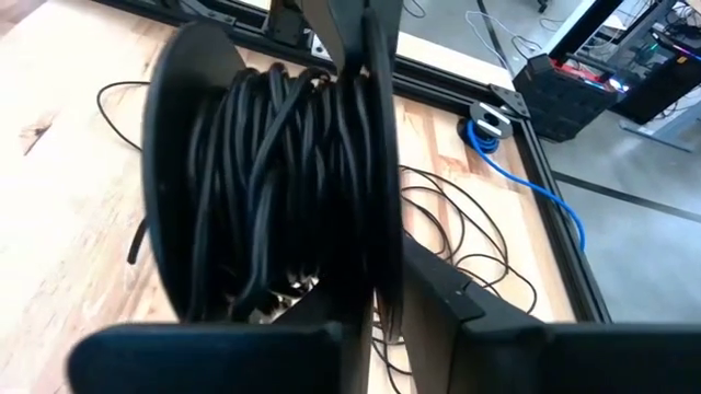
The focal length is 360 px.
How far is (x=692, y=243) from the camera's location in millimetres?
1957

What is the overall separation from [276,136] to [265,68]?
399 mm

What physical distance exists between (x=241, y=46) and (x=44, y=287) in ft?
1.11

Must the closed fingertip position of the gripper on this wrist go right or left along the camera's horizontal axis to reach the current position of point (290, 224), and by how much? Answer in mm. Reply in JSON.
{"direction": "left", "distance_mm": 24}

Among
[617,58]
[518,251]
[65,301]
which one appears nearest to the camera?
[65,301]

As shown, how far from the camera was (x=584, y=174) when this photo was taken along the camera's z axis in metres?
2.02

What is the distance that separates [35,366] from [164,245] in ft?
0.73

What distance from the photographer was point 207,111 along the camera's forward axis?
0.302ft

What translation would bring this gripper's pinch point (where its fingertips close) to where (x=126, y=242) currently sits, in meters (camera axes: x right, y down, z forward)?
(-0.184, 0.018, 0.164)

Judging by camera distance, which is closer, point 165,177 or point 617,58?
point 165,177

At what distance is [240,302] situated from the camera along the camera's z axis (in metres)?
0.08

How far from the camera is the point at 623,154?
231.5 centimetres

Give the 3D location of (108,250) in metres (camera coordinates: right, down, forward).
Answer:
(-0.183, 0.042, 0.266)

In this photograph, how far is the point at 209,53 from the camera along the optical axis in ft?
0.32

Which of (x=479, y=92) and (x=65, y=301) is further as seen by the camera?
(x=479, y=92)

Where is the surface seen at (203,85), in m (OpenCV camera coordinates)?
(-0.039, -0.029, 0.094)

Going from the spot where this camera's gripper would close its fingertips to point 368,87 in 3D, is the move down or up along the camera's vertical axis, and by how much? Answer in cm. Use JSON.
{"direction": "up", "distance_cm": 4.4}

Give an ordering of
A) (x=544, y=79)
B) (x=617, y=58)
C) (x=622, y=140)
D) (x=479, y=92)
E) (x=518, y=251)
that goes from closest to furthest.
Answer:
(x=518, y=251), (x=479, y=92), (x=544, y=79), (x=622, y=140), (x=617, y=58)

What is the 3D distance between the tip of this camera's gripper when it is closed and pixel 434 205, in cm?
30.4

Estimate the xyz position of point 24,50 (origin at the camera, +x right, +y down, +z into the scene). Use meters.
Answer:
(-0.320, -0.142, 0.345)

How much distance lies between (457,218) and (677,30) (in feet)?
10.97

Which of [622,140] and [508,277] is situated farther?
[622,140]

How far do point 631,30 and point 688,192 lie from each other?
1.43m

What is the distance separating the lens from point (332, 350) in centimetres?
3.4

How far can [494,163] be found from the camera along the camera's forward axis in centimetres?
46.0

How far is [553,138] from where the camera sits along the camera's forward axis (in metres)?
2.13

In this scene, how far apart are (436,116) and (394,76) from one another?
8.2cm
